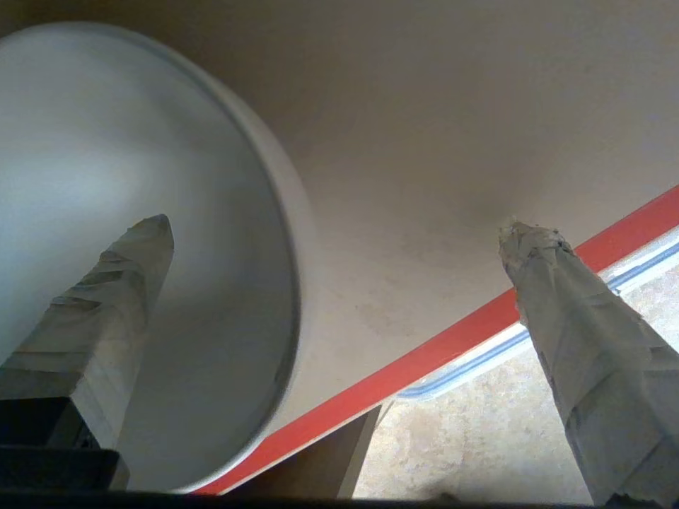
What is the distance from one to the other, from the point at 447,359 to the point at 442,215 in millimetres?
47

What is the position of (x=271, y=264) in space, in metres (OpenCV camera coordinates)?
(-0.022, 0.003, 0.143)

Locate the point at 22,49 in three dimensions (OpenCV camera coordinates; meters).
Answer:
(-0.081, -0.052, 0.109)

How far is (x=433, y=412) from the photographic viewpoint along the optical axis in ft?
2.25

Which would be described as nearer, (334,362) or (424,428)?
(334,362)

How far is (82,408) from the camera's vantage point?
0.238 ft

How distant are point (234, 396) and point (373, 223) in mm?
71

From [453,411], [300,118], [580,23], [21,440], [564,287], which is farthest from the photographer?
[453,411]

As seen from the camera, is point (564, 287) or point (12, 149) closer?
point (564, 287)

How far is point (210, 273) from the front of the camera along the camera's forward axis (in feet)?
0.50

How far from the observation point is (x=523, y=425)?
0.65m

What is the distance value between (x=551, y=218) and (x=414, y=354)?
0.06 meters

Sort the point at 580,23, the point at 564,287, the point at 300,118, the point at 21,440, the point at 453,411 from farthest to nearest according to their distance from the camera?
the point at 453,411 > the point at 300,118 > the point at 580,23 > the point at 564,287 > the point at 21,440

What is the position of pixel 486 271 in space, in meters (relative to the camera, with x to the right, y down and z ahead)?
(0.046, 0.005, 0.147)

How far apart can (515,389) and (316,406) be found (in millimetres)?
560

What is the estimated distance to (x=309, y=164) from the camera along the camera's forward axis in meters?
0.16

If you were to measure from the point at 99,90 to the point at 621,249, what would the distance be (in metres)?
0.16

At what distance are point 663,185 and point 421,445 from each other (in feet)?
2.13

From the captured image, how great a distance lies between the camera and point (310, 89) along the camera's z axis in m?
0.15

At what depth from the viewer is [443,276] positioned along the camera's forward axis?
0.15 metres

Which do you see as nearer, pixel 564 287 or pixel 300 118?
pixel 564 287

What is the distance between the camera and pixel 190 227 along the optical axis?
152 mm

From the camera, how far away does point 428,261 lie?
152mm
